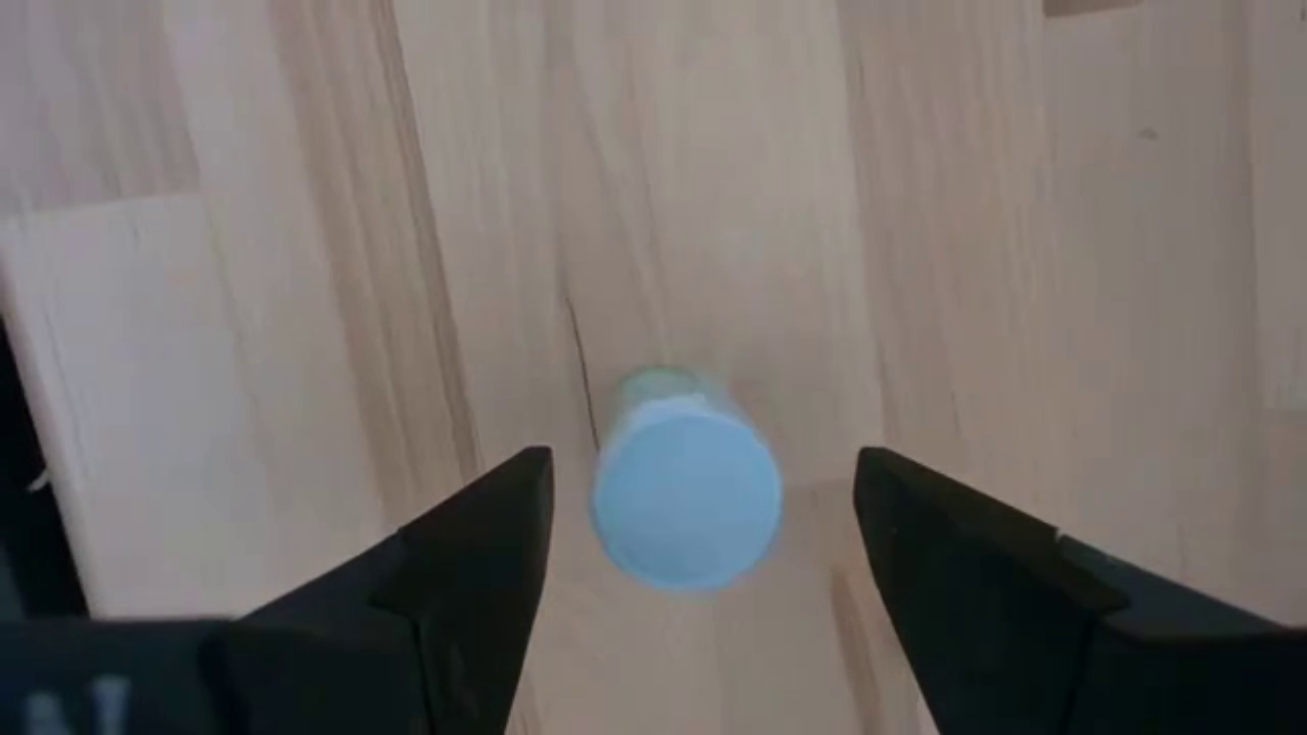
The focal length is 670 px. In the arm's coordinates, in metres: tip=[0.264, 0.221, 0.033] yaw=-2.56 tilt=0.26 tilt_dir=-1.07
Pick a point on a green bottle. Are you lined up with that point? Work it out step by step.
Green bottle: at (685, 480)
Spot straight below the gripper: (718, 480)
Gap right in the picture ~ -0.007 m
Gap up in the picture ~ 0.004 m
Picture right, in the arm's axes = (cos(yaw), sin(yaw)) = (cos(-2.56), sin(-2.56)) = (-0.836, -0.549)
Picture up, in the arm's axes = (-sin(yaw), cos(yaw)) = (0.549, -0.836)
Move = gap right * picture right + gap up * picture up = -0.007 * (-0.836, -0.549) + 0.004 * (0.549, -0.836) = (0.008, 0.000) m
New position = tip + move = (0.264, 0.221) + (0.008, 0.000) = (0.272, 0.221) m
Distance to move = sqrt(0.008**2 + 0.000**2) = 0.008 m
Lined up (within 0.02 m)? 0.008 < 0.02, so yes
